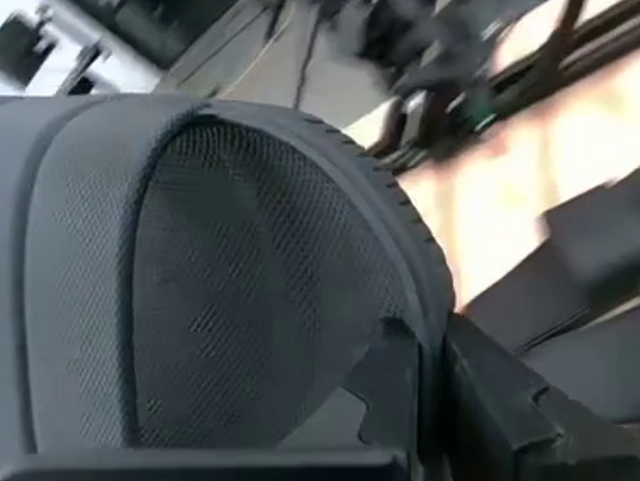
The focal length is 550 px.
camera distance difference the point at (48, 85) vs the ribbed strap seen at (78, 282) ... 420.7 cm
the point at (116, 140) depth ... 11.3 cm
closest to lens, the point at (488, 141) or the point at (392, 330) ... The point at (392, 330)
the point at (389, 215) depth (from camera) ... 10.1 cm
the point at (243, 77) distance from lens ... 482.4 cm
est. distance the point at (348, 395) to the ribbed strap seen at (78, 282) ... 6.4 cm
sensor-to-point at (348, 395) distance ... 7.2 cm
